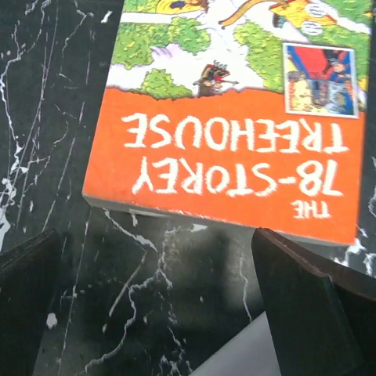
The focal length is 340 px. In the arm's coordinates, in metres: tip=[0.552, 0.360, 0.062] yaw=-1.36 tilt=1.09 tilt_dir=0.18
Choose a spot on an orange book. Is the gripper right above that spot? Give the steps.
Orange book: at (236, 117)
Spot straight below the gripper: (143, 236)
Error right in the picture ≈ 0.044 m
Error up in the picture ≈ 0.054 m
Picture right, in the arm's axes = (cos(yaw), sin(yaw)) = (cos(-1.36), sin(-1.36)) = (0.209, -0.978)
Picture up, in the arm's axes = (-sin(yaw), cos(yaw)) = (0.978, 0.209)
Move = error right × picture right + error up × picture up = 0.044 × (0.209, -0.978) + 0.054 × (0.978, 0.209) = (0.062, -0.032) m
New position = tip + move = (0.552, 0.360) + (0.062, -0.032) = (0.614, 0.328) m
Distance to move = √(0.062² + (-0.032)²) = 0.070 m
Lined up (within 0.02 m)? 0.070 ≥ 0.02, so no
